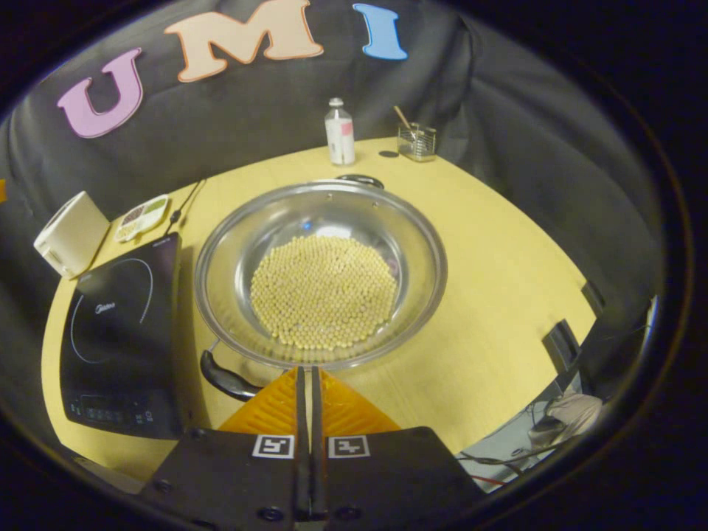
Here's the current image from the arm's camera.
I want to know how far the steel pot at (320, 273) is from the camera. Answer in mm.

303 mm

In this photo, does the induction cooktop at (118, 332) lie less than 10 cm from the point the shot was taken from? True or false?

false

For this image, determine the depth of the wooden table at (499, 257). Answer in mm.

337 mm

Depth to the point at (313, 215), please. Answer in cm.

33.0 cm

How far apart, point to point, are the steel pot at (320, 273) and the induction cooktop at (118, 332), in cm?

28.8 cm

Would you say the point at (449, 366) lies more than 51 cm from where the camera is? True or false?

false

